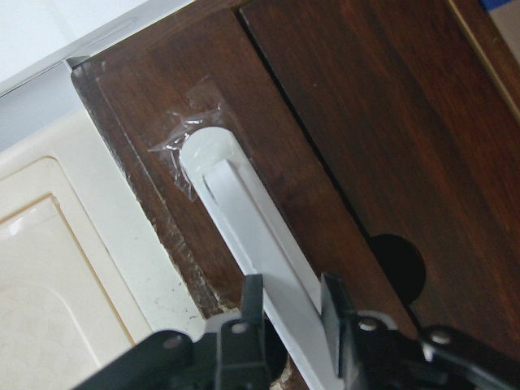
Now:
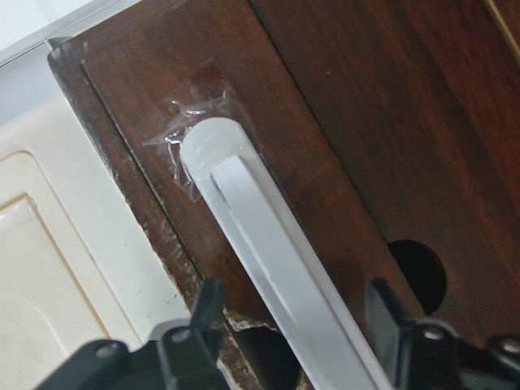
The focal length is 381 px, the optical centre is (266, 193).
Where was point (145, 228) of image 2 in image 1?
[153, 223]
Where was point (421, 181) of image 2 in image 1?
[400, 181]
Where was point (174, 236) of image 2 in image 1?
[178, 230]
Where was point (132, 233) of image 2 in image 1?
[142, 227]
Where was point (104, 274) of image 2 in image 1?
[117, 264]
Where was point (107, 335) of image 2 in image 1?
[120, 321]
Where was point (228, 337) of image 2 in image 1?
hidden
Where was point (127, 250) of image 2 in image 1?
[137, 243]
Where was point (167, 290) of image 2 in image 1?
[172, 278]
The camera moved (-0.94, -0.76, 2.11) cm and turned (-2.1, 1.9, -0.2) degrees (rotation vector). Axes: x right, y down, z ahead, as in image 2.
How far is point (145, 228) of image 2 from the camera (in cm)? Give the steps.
Same point in image 1: (153, 223)
Lens distortion: small
Without the rotation = (153, 223) rotated by (2.1, -1.9, 0.2) degrees = (139, 209)
Shift in y = 209 - 228 = -19 px
Pixels from centre = 209 - 193 = 16 px
Depth = (focal length × move down - pixels from centre × move ahead) / shift = (381 × (-0.76) - 16 × 2.11) / (-19) = (-289.56 - 33.76) / (-19) = -323.32 / (-19) = 17.0 cm
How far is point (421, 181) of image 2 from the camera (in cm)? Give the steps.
Same point in image 1: (400, 181)
Lens distortion: small
Without the rotation = (400, 181) rotated by (2.1, -1.9, 0.2) degrees = (386, 168)
Shift in x = 386 - 421 = -35 px
Pixels from centre = 386 - 266 = 120 px
Depth = (focal length × move right - pixels from centre × move ahead) / shift = (381 × (-0.94) - 120 × 2.11) / (-35) = (-358.14 - 253.2) / (-35) = -611.34 / (-35) = 17.5 cm
